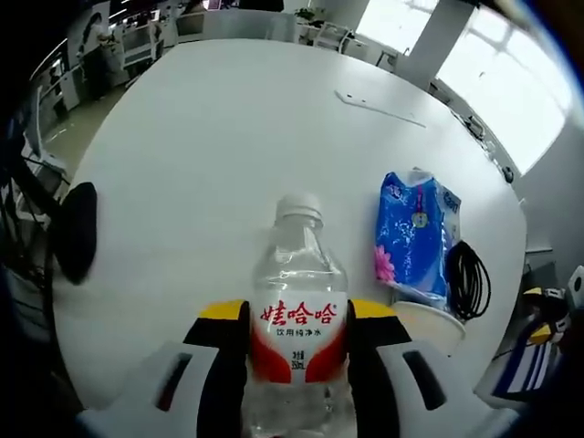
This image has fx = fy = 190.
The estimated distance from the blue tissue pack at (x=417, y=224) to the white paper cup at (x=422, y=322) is 0.10 m.
